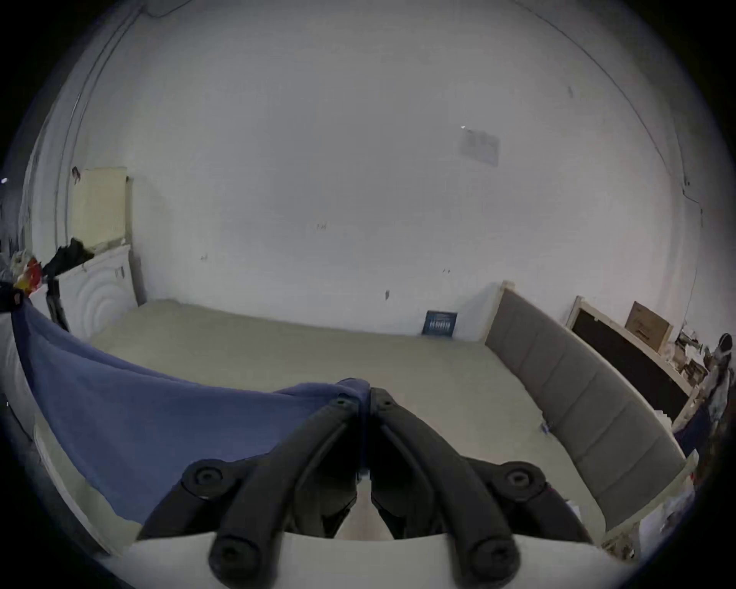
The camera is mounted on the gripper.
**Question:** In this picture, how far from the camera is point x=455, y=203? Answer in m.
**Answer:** 0.893 metres

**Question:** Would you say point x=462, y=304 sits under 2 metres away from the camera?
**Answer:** Yes

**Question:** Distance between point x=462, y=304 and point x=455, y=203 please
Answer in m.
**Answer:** 0.516 metres

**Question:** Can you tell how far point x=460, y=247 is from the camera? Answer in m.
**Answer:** 0.972 metres

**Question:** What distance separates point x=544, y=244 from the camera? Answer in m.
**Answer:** 0.971 metres

